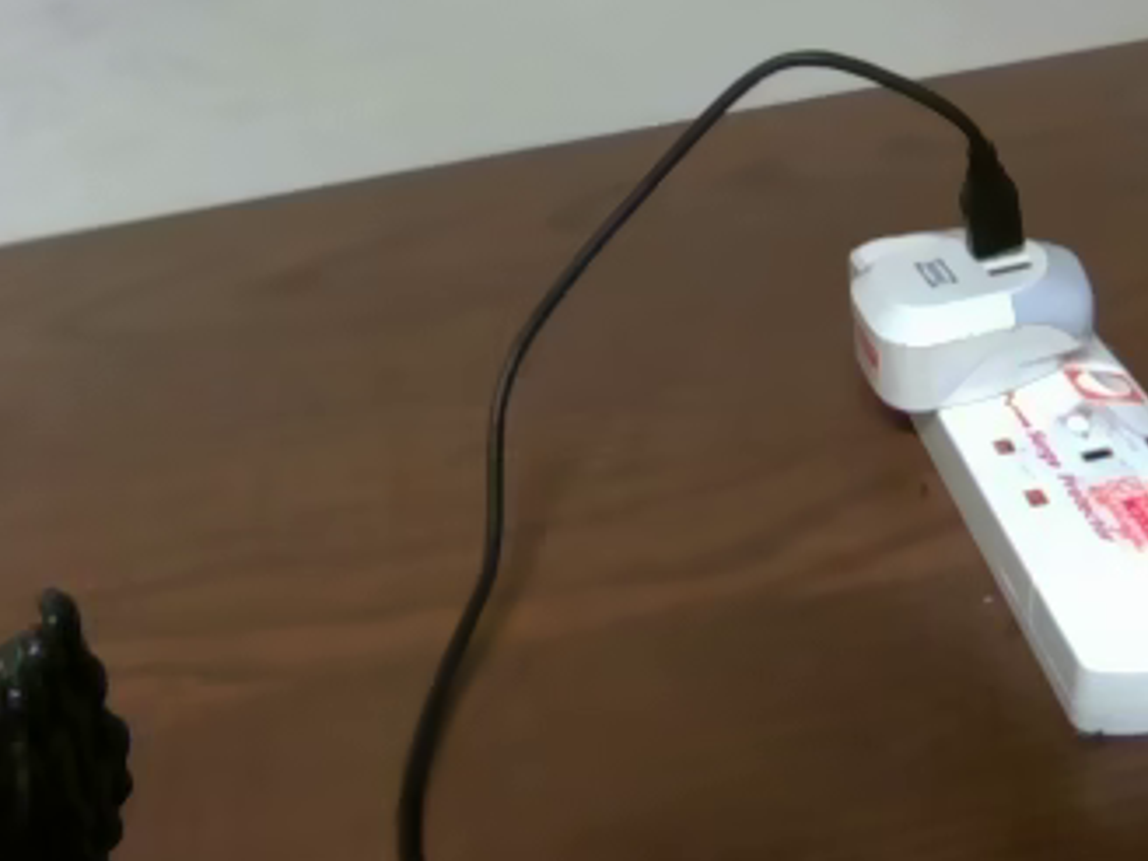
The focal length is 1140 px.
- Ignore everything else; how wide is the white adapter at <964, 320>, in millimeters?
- I'd estimate 49mm.
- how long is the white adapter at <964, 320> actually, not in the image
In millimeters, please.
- It's 69mm long.
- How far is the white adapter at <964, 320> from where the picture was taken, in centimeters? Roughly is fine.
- That's 33cm.
